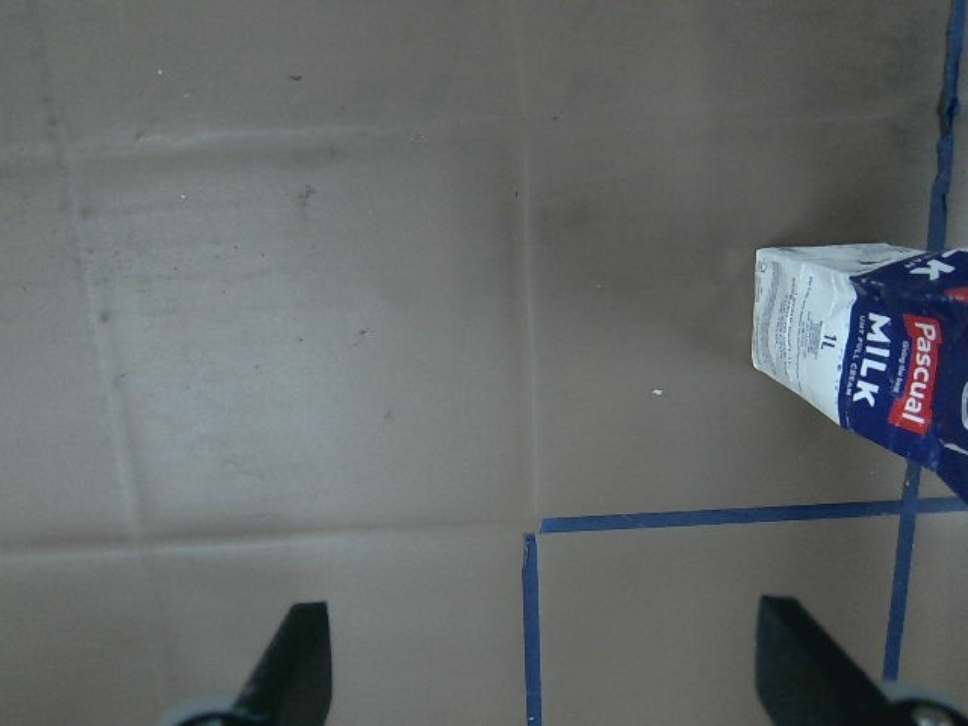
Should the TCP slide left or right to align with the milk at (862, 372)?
That's right.

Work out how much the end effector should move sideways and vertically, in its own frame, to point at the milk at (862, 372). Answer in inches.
It's 5.7 inches right and 1.7 inches up.

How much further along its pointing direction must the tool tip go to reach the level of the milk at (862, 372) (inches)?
5.4 inches forward.

